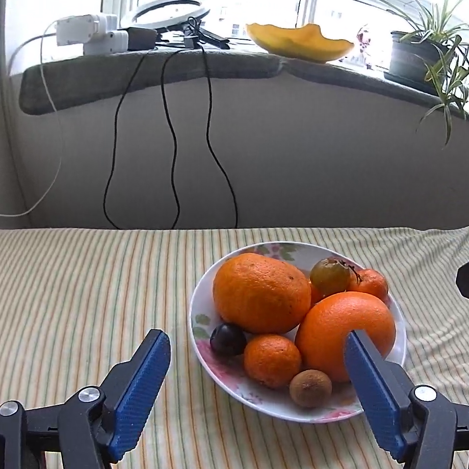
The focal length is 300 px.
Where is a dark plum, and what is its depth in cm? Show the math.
Position in the image: (227, 338)
Edge pixels: (211, 335), (245, 346)
Size in the image = √((245 − 211)² + (346 − 335)²) = 36 px
Real size ≈ 2.4 cm
Depth = focal length × real size / size in the image = 300 × 2.4 / 36 = 20.0 cm
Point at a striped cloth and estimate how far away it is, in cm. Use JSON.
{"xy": [42, 321], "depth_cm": 22.1}
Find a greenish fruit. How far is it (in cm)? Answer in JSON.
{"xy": [329, 275], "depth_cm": 24.5}
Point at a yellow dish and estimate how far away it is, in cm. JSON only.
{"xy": [300, 42], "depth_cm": 36.9}
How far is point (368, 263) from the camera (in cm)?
33.9
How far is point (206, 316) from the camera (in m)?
0.228
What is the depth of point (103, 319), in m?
0.238
